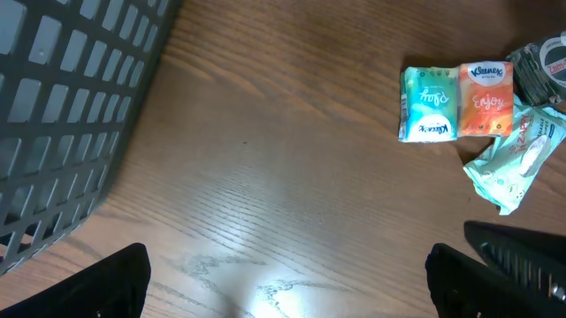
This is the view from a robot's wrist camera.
Q: How far is the tissue pack at pixel <455, 101> beyond where the jaws currently end, along the gripper axis? Answer in centimetres.
A: 20.9
Q: How far is the wipes pack at pixel <518, 159> beyond where the jaws currently end, along the gripper axis? Answer in centimetres.
A: 18.1
Q: Is the tissue pack at pixel <455, 101> sitting left or right of the fingertips?
A: right
Q: What lateral offset separates the wipes pack at pixel <518, 159> from the gripper's fingertips? Answer in centimetres. Positive means left.
A: -23.0
